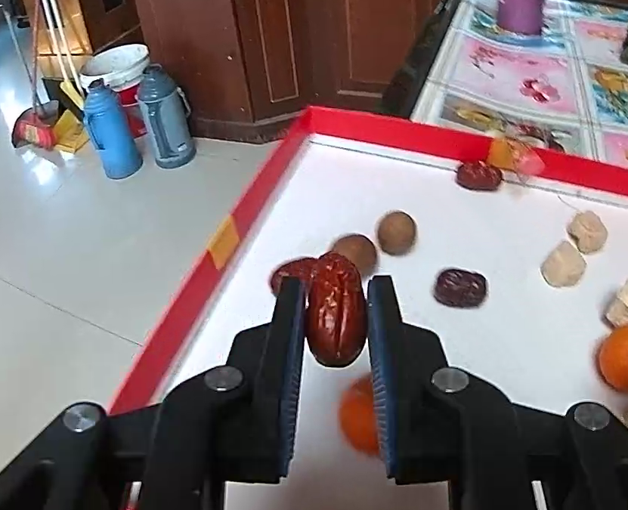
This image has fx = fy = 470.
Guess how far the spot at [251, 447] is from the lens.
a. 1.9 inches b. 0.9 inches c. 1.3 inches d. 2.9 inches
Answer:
d.
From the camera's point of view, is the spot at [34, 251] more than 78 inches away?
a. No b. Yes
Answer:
a.
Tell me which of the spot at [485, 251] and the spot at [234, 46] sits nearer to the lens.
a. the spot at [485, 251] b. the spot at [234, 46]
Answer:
a.
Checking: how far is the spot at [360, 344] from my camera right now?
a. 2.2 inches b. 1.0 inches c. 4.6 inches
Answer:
c.
